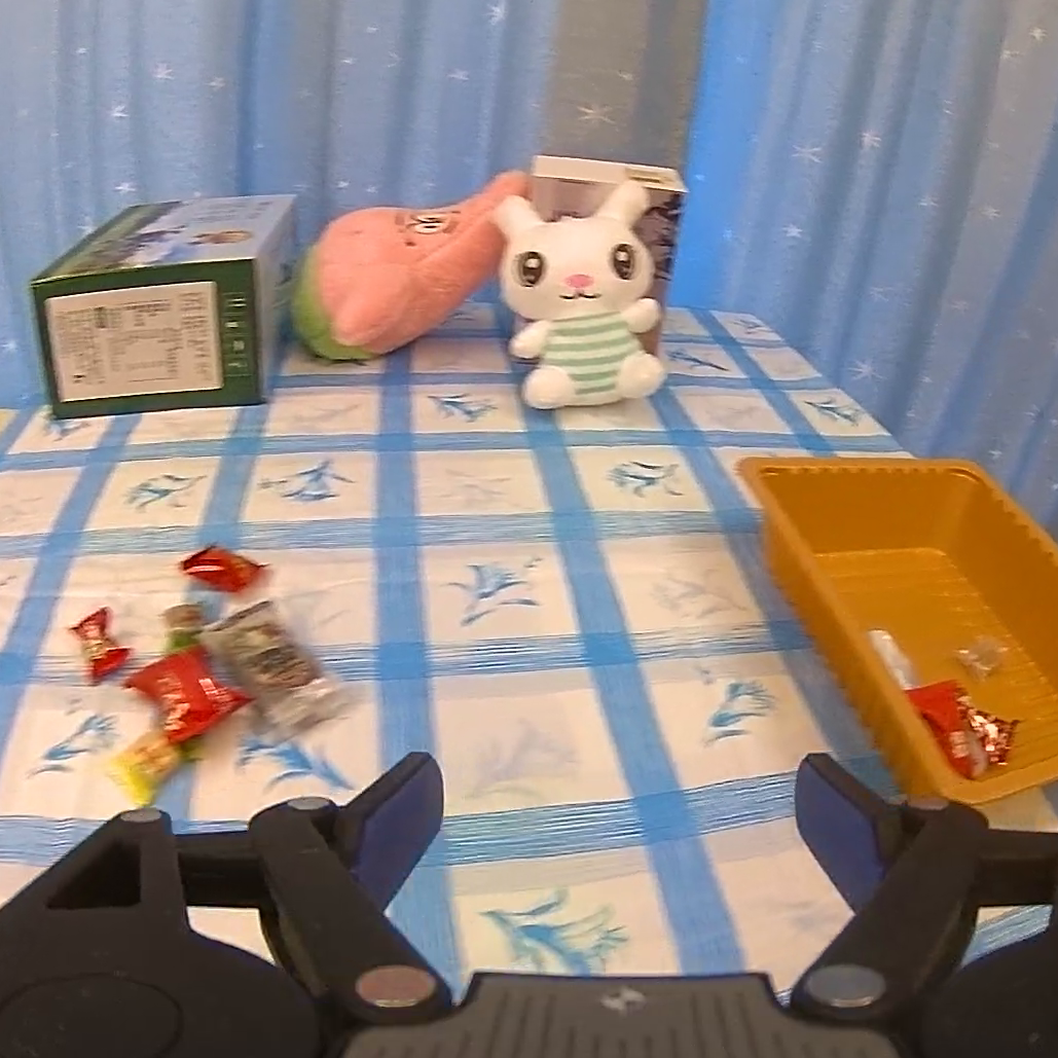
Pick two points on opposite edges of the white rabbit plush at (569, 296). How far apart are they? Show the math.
Physical size ≈ 11.6 cm
Opposite edges: (507, 303), (648, 288)
Apparent size = √((648 - 507)² + (303 - 288)²) = 142 px
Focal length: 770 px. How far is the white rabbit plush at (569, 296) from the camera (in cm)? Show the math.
Depth = focal length × physical size / apparent size = 770 × 11.6 / 142 = 62.9 cm
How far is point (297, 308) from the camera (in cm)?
62.0
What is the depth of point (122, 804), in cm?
29.7
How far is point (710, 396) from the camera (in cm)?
70.1
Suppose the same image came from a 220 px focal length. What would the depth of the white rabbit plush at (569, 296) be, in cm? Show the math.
Depth = focal length × physical size / apparent size = 220 × 11.6 / 142 = 18.0 cm
